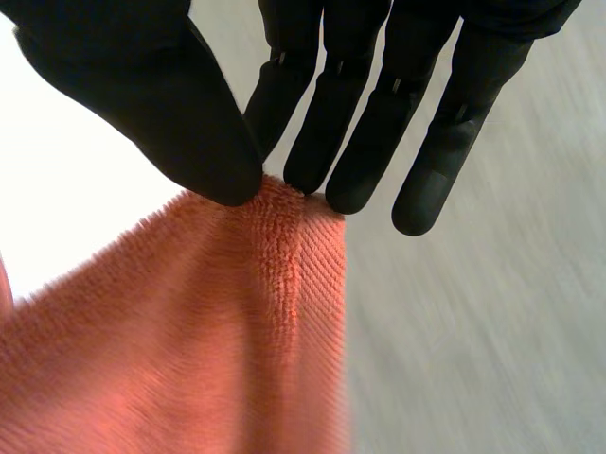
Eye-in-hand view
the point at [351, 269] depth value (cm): 57.8
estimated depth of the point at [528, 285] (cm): 50.8
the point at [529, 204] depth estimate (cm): 51.9
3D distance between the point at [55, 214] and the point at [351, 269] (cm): 39.7
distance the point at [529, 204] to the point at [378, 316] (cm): 26.6
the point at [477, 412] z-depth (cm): 50.6
